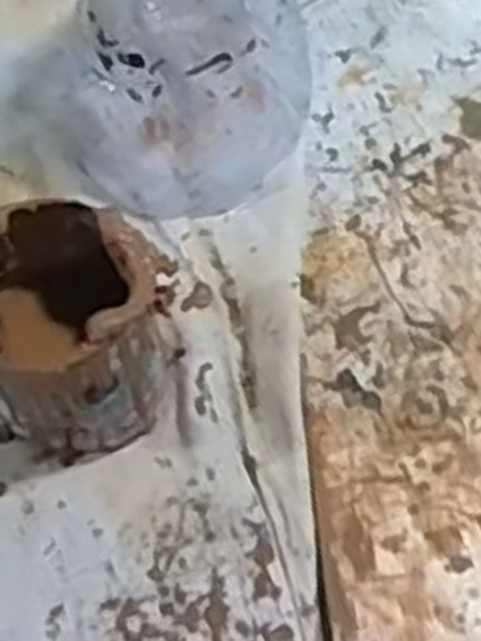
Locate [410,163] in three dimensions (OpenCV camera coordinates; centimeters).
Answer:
(7.1, -6.5, 48.8)

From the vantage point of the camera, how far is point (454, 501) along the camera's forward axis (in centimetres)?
40.8

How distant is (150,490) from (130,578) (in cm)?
3.2

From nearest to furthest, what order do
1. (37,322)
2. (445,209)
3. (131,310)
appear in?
(131,310), (37,322), (445,209)

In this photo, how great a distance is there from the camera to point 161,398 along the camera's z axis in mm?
427

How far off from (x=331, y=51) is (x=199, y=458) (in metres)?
0.206

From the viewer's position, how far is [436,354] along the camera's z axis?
1.440 feet

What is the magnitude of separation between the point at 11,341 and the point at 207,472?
0.262ft

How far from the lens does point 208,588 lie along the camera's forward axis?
396 millimetres

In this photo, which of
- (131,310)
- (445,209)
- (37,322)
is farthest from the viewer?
(445,209)

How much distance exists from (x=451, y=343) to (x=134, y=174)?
0.483 feet

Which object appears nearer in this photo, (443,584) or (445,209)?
(443,584)

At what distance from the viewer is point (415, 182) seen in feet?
1.584

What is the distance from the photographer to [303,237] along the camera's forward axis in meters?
0.467

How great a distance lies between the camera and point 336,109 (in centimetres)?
50.3

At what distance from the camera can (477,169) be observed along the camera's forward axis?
19.11 inches

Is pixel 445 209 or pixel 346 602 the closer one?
pixel 346 602

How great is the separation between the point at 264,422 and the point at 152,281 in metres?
0.077

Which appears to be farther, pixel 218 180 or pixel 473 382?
pixel 218 180

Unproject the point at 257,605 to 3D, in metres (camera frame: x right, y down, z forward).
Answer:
(0.006, 0.093, 0.391)

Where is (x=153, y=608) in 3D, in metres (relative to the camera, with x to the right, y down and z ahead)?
(-0.028, 0.094, 0.393)

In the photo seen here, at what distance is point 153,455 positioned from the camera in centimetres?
41.9

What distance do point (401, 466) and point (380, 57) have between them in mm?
198
